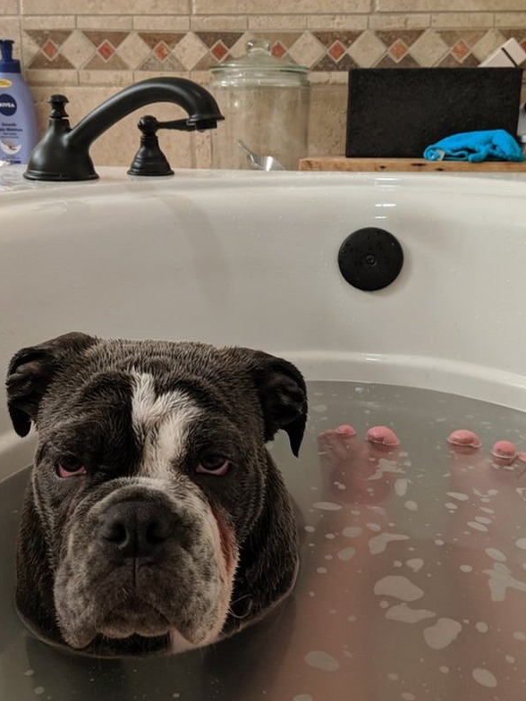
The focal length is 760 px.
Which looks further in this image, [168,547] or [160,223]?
[160,223]

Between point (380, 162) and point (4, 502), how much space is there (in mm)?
867

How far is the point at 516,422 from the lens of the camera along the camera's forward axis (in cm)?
108

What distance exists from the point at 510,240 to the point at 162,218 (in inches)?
19.3

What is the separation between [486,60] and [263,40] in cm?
45

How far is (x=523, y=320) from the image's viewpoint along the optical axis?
1.08 m

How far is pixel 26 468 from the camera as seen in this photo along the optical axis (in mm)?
925

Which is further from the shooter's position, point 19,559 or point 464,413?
point 464,413

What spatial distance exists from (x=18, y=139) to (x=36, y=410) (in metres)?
1.12

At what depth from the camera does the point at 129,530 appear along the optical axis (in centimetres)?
50

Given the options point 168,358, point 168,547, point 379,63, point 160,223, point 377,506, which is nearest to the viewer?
point 168,547

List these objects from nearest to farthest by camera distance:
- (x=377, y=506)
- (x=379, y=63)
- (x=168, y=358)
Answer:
1. (x=168, y=358)
2. (x=377, y=506)
3. (x=379, y=63)

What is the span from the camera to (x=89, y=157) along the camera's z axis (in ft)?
3.79

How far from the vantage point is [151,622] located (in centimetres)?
52

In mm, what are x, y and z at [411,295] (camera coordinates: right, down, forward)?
(224, -83, 1149)

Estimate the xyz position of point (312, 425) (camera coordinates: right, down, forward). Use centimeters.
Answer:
(7, 10, 107)

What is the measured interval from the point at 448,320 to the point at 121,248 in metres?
0.49

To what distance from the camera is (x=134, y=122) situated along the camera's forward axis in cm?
160

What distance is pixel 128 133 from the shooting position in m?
1.61

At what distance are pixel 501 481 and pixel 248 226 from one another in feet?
1.63

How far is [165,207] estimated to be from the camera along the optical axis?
106 centimetres

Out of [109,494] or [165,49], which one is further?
[165,49]

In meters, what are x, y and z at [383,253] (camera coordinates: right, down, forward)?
(0.18, -0.14, 1.13)
